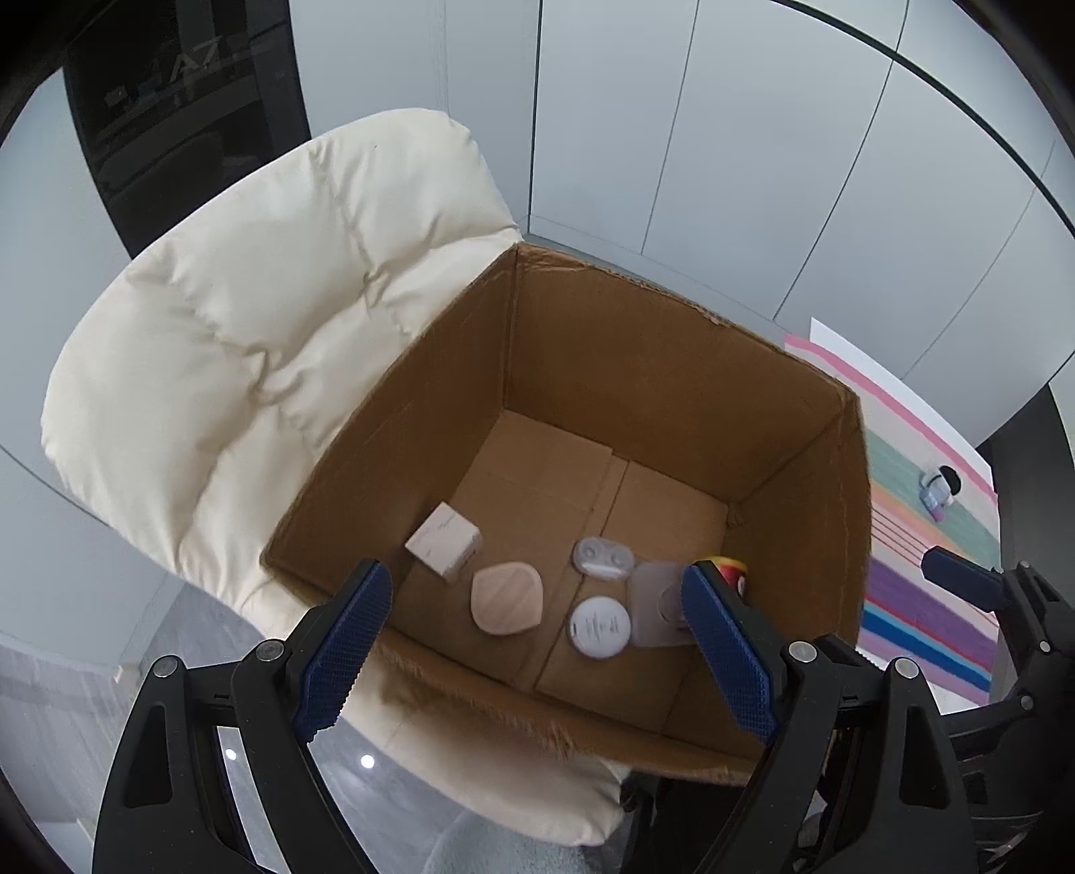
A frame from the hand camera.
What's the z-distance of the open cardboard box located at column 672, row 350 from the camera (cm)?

Maybe 30.5 centimeters.

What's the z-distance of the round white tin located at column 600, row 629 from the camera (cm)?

Maybe 33.9 centimeters.

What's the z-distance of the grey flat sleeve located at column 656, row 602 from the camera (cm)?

Maybe 34.8 centimeters.

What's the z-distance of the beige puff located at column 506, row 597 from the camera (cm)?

Maybe 34.4 centimeters.

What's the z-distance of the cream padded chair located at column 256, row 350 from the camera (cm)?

Maybe 28.7 centimeters.

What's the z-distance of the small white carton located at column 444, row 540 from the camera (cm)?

Maybe 33.2 centimeters.

